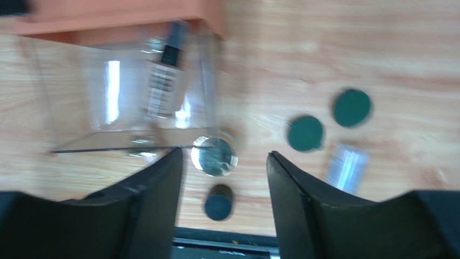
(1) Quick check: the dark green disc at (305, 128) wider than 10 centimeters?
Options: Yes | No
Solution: No
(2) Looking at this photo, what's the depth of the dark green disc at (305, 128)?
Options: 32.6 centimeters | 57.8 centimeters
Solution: 32.6 centimeters
